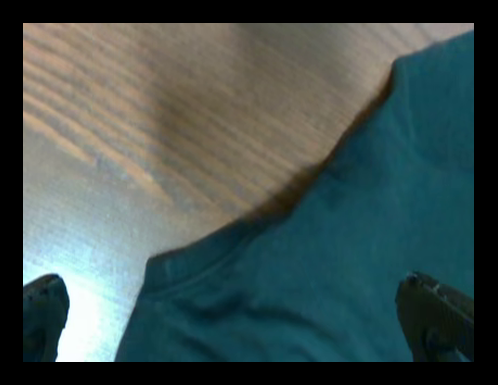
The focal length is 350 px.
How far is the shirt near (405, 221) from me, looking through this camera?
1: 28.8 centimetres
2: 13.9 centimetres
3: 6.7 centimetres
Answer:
1: 28.8 centimetres
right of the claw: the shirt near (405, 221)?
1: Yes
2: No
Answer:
1: Yes
